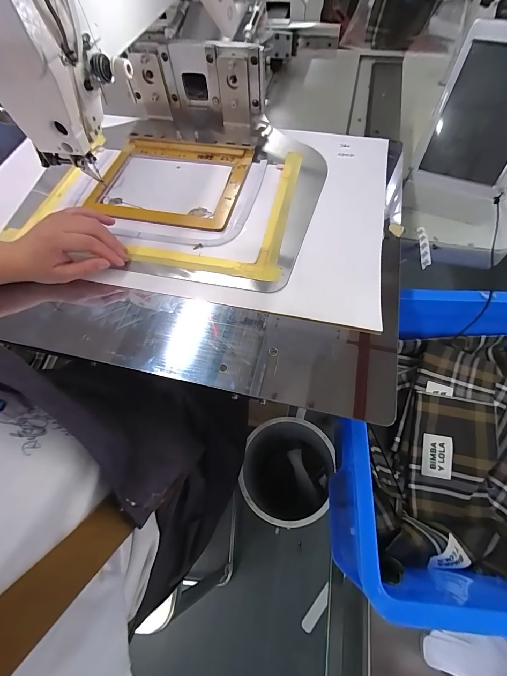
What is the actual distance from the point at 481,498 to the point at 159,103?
0.788 meters

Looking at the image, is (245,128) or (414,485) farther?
(245,128)

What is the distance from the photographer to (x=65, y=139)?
0.349 meters

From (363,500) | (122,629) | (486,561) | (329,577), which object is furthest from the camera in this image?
(329,577)

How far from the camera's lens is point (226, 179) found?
0.458 meters

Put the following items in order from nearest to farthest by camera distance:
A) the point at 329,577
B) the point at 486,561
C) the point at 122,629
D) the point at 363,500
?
1. the point at 122,629
2. the point at 363,500
3. the point at 486,561
4. the point at 329,577

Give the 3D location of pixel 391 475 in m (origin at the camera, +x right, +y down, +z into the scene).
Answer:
(0.204, 0.203, 0.447)

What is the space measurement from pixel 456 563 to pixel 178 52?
799mm

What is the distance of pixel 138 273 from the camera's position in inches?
14.77

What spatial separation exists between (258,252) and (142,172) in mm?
249

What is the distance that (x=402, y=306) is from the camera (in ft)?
1.442

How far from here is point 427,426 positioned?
45.9cm

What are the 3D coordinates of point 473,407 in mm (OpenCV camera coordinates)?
(336, 106, 462)

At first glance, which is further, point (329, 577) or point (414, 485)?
point (329, 577)

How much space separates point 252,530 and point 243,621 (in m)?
0.231

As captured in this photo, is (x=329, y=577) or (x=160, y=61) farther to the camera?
(x=329, y=577)

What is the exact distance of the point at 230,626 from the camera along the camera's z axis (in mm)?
890

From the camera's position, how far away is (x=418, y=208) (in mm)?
575

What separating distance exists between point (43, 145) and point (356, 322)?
16.59 inches

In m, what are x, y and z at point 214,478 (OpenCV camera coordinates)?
(-0.061, 0.217, 0.467)

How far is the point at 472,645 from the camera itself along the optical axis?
1.272ft

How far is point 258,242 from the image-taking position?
389 mm

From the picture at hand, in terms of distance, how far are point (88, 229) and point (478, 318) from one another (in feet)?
1.768
